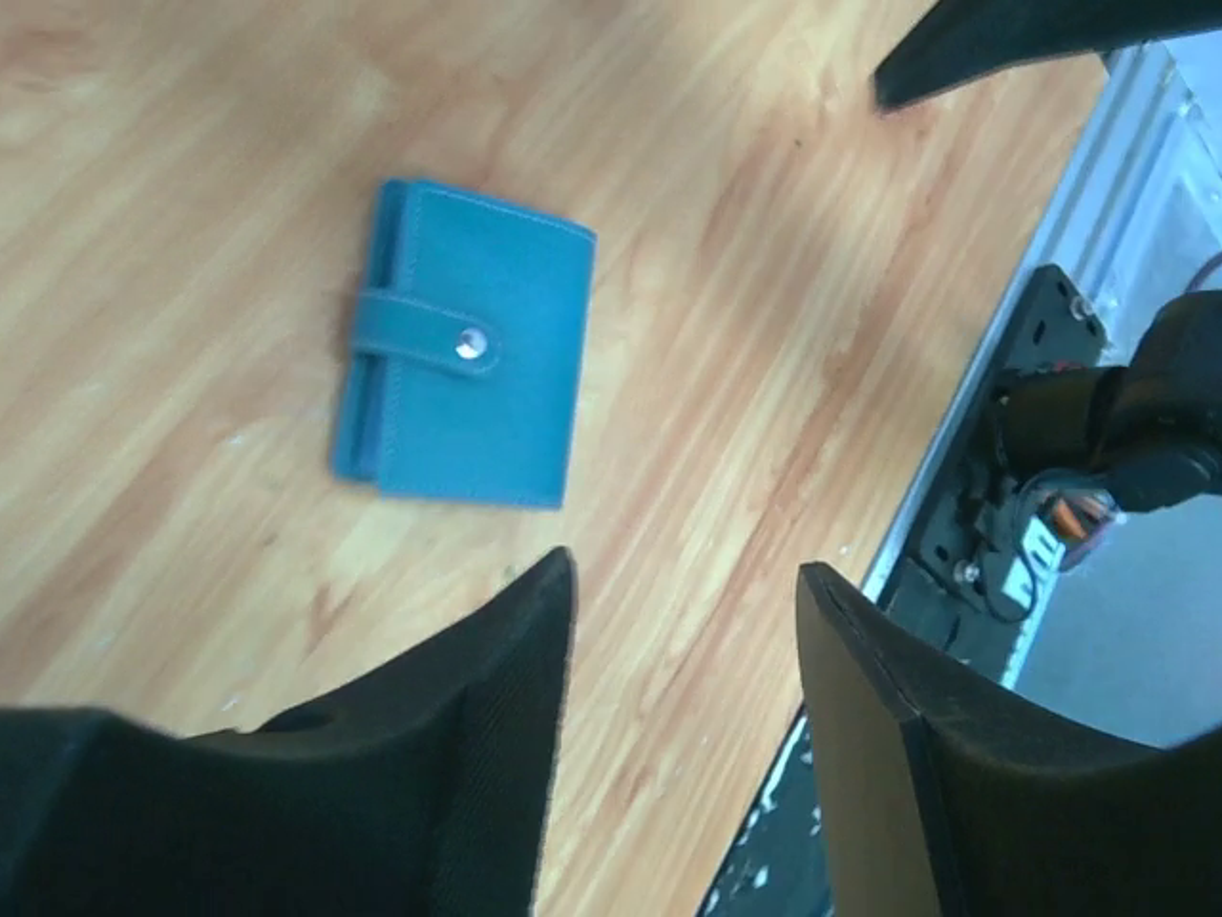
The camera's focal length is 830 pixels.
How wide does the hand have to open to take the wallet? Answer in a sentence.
Width-wise, the wallet comes in at 7.9 cm.
